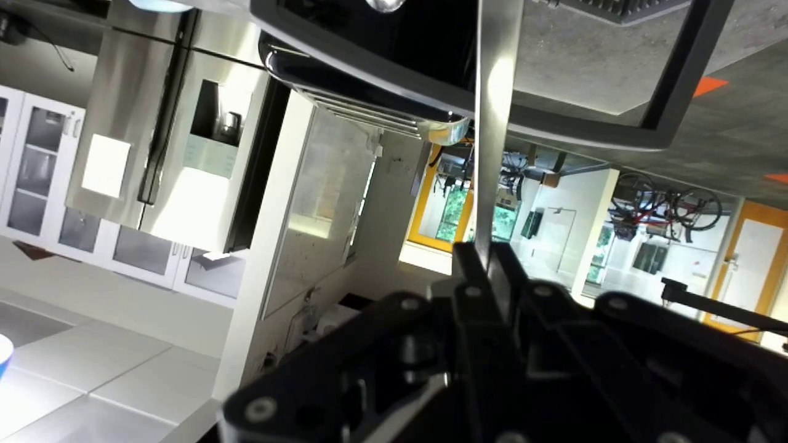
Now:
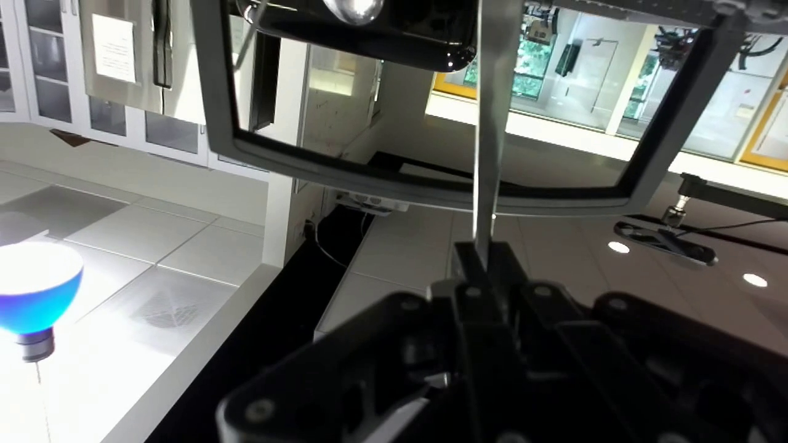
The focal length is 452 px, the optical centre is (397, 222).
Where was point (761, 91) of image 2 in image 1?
[709, 264]
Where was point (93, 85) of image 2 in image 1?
[74, 197]
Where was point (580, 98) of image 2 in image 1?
[545, 260]
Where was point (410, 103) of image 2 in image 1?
[385, 249]
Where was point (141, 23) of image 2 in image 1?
[139, 145]
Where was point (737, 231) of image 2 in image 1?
hidden
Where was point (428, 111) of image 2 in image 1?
[402, 258]
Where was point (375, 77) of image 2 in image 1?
[353, 219]
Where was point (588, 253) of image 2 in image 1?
hidden
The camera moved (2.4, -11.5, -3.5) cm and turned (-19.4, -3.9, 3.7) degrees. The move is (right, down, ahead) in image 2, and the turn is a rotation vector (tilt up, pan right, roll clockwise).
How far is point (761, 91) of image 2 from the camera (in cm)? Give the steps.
Match in image 1: (709, 264)
Lens distortion: small
With the camera's turn undone = (709, 264) rotated by (19.4, 3.9, -3.7) degrees = (766, 83)
Disparity in y = 83 − 91 = -8 px, too small to triangulate
Depth by eye ≈ 493.6 cm
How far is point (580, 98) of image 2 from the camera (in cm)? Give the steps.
Match in image 1: (545, 260)
Lens distortion: small
With the camera's turn undone = (545, 260) rotated by (19.4, 3.9, -3.7) degrees = (583, 92)
Disparity in y = 92 − 98 = -6 px, too small to triangulate
Depth by eye ≈ 541.1 cm
